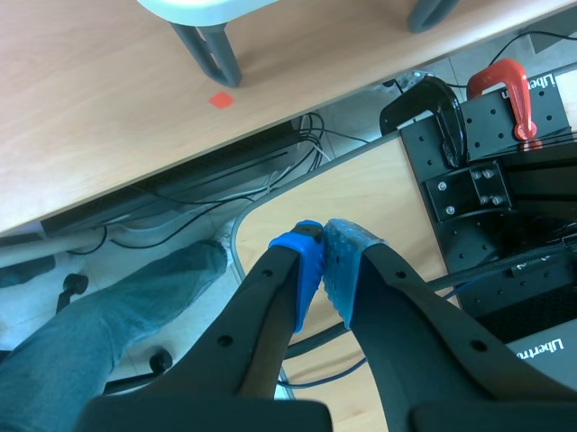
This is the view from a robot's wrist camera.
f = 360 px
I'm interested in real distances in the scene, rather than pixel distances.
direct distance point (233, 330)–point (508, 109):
0.464 metres
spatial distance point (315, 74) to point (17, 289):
1.261 metres
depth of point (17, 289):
1.168 metres
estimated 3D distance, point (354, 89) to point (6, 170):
0.445 metres
